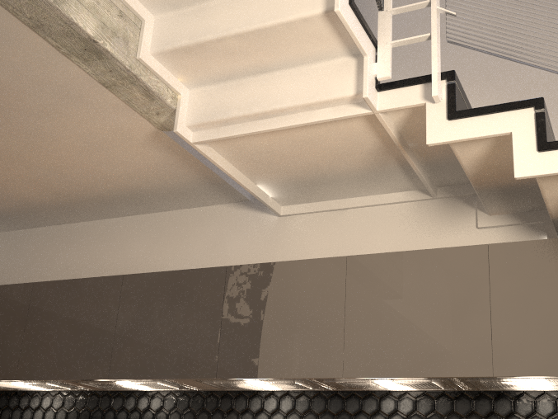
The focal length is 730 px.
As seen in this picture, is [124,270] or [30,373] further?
[124,270]

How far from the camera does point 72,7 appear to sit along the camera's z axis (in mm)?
2520

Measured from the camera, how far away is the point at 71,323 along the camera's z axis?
3.72 meters

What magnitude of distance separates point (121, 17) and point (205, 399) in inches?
74.1

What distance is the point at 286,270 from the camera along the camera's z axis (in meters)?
3.28

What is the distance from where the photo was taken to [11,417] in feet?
13.5

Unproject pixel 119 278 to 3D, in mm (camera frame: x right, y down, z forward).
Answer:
(-805, 349, 3690)

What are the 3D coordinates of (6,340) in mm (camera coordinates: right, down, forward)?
(-1454, 696, 3882)

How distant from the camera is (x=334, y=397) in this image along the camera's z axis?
10.9 feet

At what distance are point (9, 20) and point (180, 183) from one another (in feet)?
4.65

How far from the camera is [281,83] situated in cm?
291

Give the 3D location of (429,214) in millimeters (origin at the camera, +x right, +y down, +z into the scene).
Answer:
(713, 22, 3466)

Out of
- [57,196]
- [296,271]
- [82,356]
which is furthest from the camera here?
[57,196]

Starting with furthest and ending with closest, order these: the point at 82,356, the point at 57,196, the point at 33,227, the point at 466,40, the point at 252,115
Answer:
the point at 33,227 > the point at 57,196 > the point at 82,356 > the point at 252,115 > the point at 466,40

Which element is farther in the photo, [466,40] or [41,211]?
[41,211]

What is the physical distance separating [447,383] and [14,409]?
2.53m

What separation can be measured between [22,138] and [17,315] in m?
1.05

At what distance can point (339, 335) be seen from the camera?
3.05m

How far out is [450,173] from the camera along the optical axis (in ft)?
10.9

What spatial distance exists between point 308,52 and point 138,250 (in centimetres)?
186

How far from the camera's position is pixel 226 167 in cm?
333

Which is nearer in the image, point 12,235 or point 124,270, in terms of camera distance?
point 124,270

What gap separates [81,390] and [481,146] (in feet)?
8.35
